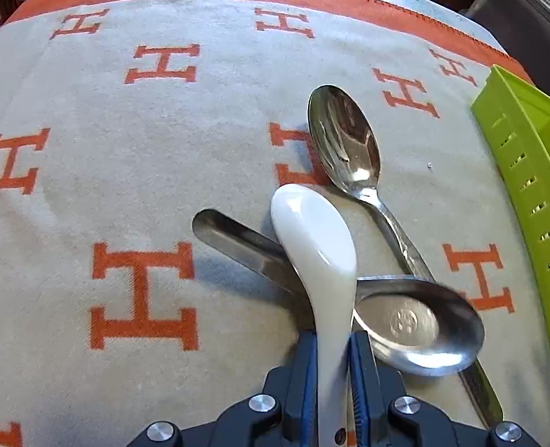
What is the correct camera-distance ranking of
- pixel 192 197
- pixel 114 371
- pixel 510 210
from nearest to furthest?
pixel 114 371 → pixel 192 197 → pixel 510 210

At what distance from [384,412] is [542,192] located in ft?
0.639

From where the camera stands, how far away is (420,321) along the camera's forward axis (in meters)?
0.123

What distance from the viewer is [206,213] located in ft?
0.401

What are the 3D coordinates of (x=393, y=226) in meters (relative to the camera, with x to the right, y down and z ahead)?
(0.060, 0.001, 0.159)

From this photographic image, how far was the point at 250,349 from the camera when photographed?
0.405 ft

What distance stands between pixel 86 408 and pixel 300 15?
1.026ft

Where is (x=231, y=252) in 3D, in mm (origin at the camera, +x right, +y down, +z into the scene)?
(-17, 11, 125)

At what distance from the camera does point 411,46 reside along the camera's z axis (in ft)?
0.891

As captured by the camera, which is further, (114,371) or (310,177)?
(310,177)

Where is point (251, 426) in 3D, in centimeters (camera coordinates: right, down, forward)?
(-0.7, 4.7, 6.7)

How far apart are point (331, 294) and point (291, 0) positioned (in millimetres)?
284

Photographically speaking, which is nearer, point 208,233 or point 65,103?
point 208,233

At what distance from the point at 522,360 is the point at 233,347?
165mm

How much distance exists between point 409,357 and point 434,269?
60 mm

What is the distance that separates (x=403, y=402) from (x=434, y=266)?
10.5 cm

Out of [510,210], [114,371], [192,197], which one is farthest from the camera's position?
[510,210]

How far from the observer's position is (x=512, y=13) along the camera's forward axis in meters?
0.613

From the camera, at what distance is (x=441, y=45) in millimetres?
295

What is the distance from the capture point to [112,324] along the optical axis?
118 mm

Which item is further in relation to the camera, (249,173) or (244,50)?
(244,50)

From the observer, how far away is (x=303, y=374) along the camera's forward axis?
0.292 ft

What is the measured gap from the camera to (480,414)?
122 mm
